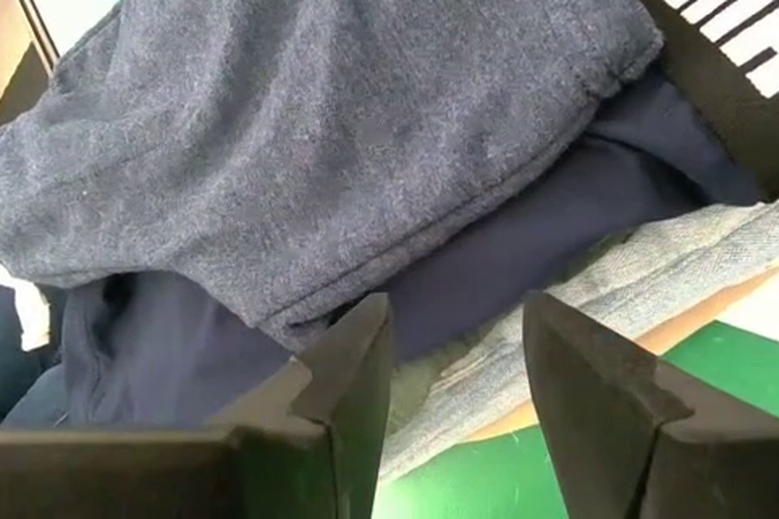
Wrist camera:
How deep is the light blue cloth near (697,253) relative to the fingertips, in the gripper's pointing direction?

55 millimeters

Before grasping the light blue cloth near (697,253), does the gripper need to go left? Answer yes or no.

no

